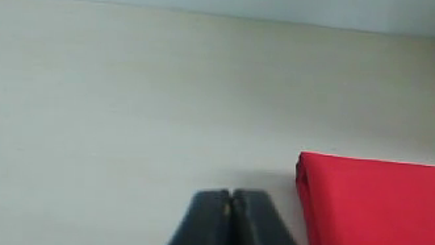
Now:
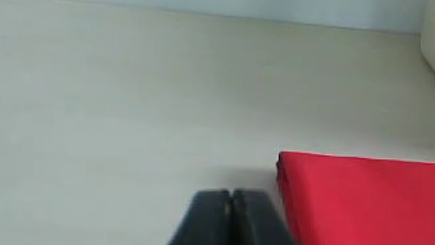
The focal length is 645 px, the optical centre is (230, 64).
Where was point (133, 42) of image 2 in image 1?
[151, 43]
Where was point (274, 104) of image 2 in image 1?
[292, 107]
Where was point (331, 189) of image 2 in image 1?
[351, 193]
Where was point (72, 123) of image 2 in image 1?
[91, 122]
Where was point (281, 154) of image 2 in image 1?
[302, 155]
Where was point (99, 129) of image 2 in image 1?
[117, 129]
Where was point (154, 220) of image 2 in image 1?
[172, 221]
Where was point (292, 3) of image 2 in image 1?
[311, 6]
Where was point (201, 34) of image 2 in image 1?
[220, 36]
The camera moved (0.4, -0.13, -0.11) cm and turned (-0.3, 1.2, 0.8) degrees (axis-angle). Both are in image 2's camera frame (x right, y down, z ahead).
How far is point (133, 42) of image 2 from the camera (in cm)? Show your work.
Match in image 1: (151, 43)
Lens distortion: small
Corrected for the turn = (151, 43) rotated by (0.3, -1.2, -0.8) degrees = (137, 41)
Parallax in x = 137 - 133 = 4 px, too small to triangulate
Estimated depth: about 61.9 cm
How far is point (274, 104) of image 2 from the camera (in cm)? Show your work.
Match in image 1: (292, 107)
Lens distortion: small
Corrected for the turn = (292, 107) rotated by (0.3, -1.2, -0.8) degrees = (279, 103)
Parallax in x = 279 - 274 = 5 px, too small to triangulate
Estimated depth: about 54.6 cm
